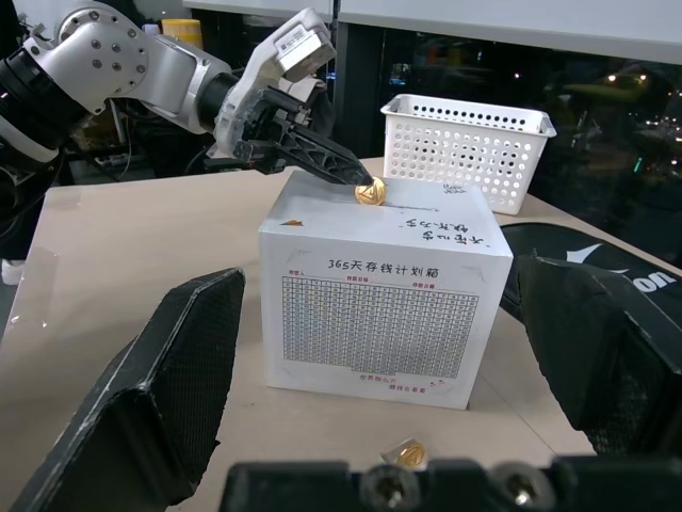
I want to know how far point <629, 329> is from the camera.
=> ~2.6 in
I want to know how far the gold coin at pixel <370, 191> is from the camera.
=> ~12.0 in
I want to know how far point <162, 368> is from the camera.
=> ~2.5 in
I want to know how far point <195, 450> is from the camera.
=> ~2.8 in
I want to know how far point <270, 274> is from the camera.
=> ~10.9 in
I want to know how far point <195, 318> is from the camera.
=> ~2.9 in
